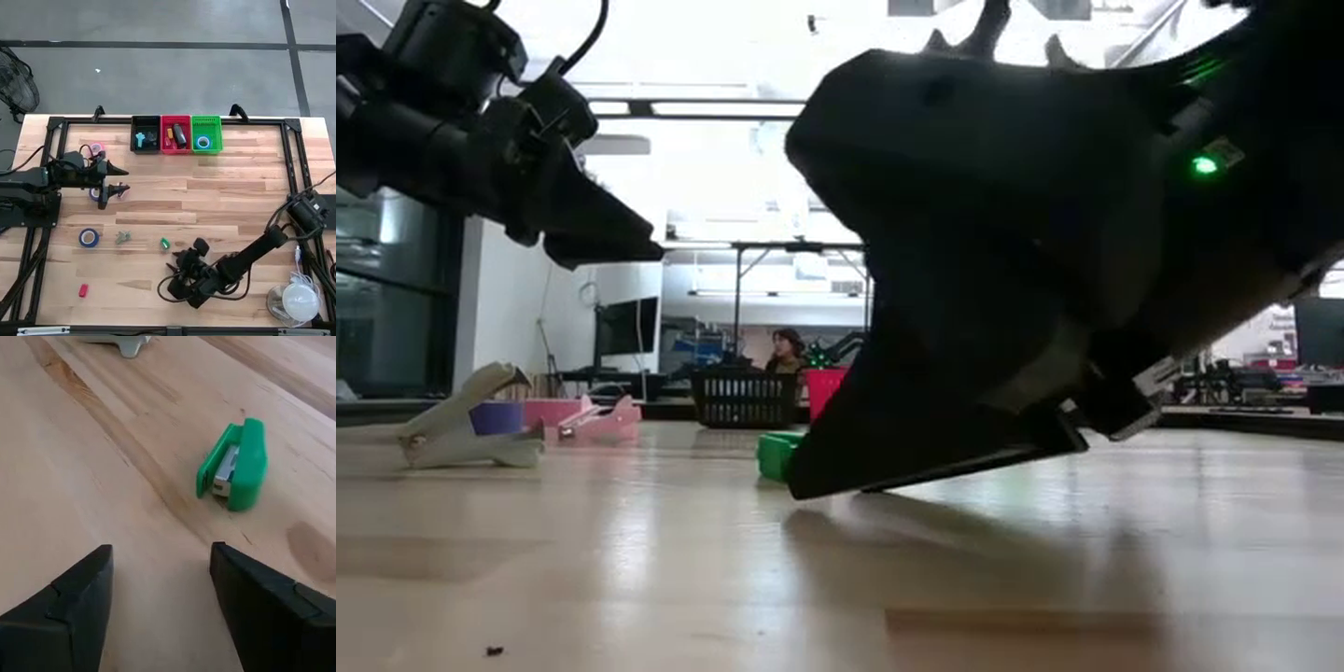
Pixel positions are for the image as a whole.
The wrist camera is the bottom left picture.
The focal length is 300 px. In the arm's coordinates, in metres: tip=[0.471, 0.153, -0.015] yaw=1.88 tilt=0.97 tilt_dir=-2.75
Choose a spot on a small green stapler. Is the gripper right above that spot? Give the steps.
Small green stapler: at (235, 468)
Going straight down, the gripper lands at: (168, 555)
Error right in the image ≈ 0.025 m
Error up in the image ≈ 0.023 m
Image right, in the arm's axes = (cos(yaw), sin(yaw)) = (cos(1.88), sin(1.88)) = (-0.304, 0.953)
Image up, in the arm's axes = (-sin(yaw), cos(yaw)) = (-0.953, -0.304)
Move = error right × image right + error up × image up = 0.025 × (-0.304, 0.953) + 0.023 × (-0.953, -0.304) = (-0.030, 0.017) m
Goal = tip + move = (0.471, 0.153) + (-0.030, 0.017) = (0.441, 0.170) m
Distance to move = √((-0.030)² + 0.017²) = 0.034 m
Lined up (within 0.02 m)? 0.034 ≥ 0.02, so no
